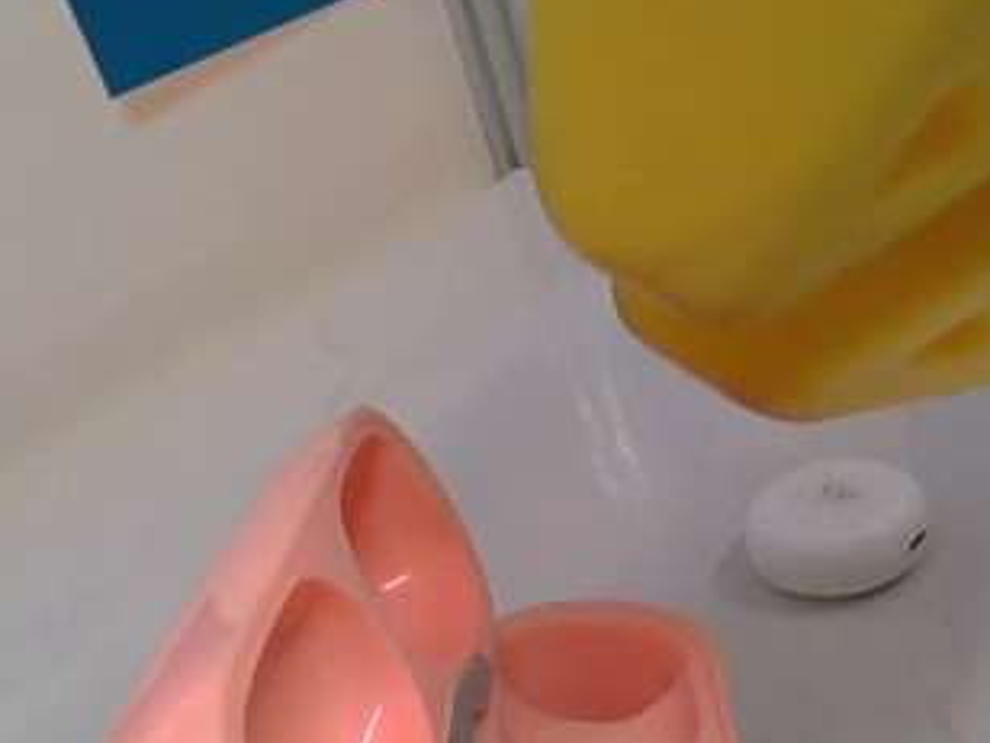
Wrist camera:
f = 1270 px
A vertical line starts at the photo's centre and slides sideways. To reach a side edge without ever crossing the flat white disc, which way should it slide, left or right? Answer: left
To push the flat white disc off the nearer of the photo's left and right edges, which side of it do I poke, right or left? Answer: left
